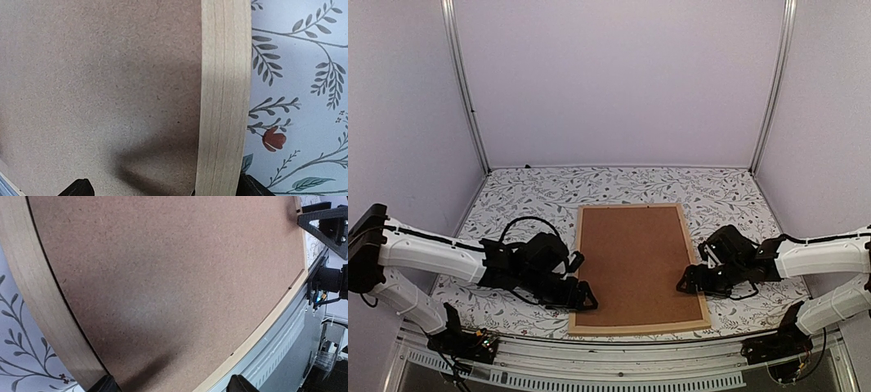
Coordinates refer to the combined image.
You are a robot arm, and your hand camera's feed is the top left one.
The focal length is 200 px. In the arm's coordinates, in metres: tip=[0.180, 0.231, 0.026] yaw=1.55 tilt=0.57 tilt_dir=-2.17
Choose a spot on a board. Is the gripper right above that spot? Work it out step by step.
Board: pixel (88, 65)
Spot straight below the gripper: (170, 182)
Error right in the picture ≈ -0.051 m
Error up in the picture ≈ 0.063 m
Picture right, in the arm's axes = (cos(yaw), sin(yaw)) = (cos(1.55), sin(1.55)) = (0.021, 1.000)
Picture up, in the arm's axes = (-sin(yaw), cos(yaw)) = (-1.000, 0.021)
Move = error right * picture right + error up * picture up = -0.051 * (0.021, 1.000) + 0.063 * (-1.000, 0.021) = (-0.064, -0.050) m
New position = tip + move = (0.180, 0.231) + (-0.064, -0.050) = (0.116, 0.181) m
Distance to move = sqrt((-0.064)^2 + (-0.050)^2) = 0.081 m
Lined up (within 0.02 m)? 0.081 >= 0.02, so no
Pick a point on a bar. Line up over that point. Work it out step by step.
Bar: pixel (221, 77)
Spot straight below the gripper: (170, 182)
Error right in the picture ≈ 0.025 m
Error up in the picture ≈ 0.058 m
Picture right, in the arm's axes = (cos(yaw), sin(yaw)) = (cos(1.55), sin(1.55)) = (0.021, 1.000)
Picture up, in the arm's axes = (-sin(yaw), cos(yaw)) = (-1.000, 0.021)
Move = error right * picture right + error up * picture up = 0.025 * (0.021, 1.000) + 0.058 * (-1.000, 0.021) = (-0.057, 0.026) m
New position = tip + move = (0.180, 0.231) + (-0.057, 0.026) = (0.123, 0.257) m
Distance to move = sqrt((-0.057)^2 + 0.026^2) = 0.063 m
Lined up already (within 0.02 m)? 0.063 >= 0.02, so no
